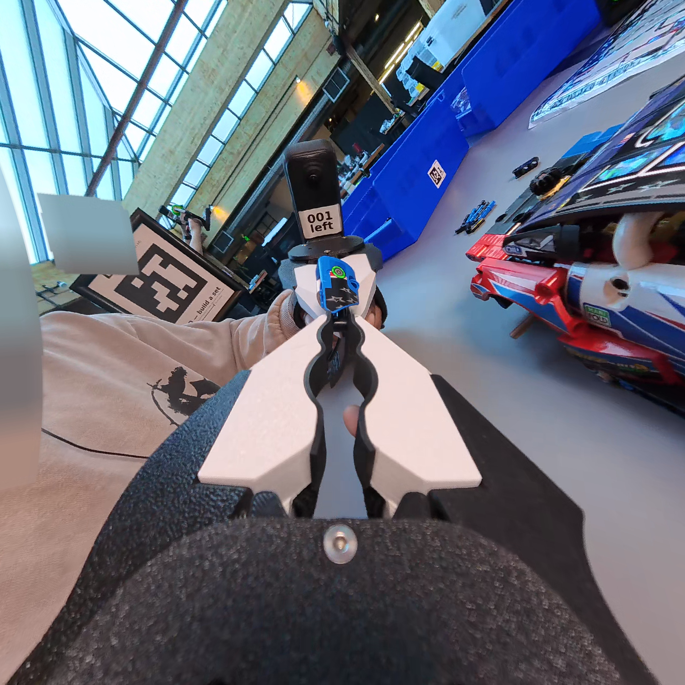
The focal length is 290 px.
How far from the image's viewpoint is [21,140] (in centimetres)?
407.3

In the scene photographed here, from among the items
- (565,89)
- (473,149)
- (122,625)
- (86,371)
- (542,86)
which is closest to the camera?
(122,625)

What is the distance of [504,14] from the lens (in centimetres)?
54.4

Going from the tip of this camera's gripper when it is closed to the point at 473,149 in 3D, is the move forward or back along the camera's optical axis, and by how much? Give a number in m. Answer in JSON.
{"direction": "forward", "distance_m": 0.349}

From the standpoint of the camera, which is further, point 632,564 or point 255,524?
point 632,564

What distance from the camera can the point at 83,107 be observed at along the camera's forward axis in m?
4.62

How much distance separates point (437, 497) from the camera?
0.06 metres

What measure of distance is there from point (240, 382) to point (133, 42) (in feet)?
23.08

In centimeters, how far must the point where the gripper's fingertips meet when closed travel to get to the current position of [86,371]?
29.8

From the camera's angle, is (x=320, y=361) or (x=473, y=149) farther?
(x=473, y=149)

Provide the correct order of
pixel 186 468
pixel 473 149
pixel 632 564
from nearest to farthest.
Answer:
pixel 186 468 → pixel 632 564 → pixel 473 149

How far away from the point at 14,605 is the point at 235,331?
33.6 centimetres

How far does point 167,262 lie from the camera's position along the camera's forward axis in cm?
73.5

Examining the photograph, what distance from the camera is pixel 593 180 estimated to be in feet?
0.33

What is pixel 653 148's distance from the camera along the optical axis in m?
0.09

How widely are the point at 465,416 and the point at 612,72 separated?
0.41 m

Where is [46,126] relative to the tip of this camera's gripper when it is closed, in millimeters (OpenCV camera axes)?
(-4414, -3206, 4139)

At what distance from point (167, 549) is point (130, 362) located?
0.36 meters

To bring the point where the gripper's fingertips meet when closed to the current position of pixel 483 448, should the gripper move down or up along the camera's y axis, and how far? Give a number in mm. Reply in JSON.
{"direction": "down", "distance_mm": 40}

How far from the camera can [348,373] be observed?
31.8 centimetres

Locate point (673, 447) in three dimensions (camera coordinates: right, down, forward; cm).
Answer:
(10.9, 3.5, 9.5)

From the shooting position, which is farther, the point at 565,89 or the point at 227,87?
the point at 227,87

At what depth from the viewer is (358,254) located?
248 millimetres

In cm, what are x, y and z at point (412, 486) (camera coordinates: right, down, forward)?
(1.6, 3.2, 6.4)

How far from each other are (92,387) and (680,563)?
0.40 metres

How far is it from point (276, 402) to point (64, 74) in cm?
701.2

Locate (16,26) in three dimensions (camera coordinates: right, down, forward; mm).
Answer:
(-4063, -3943, 3583)
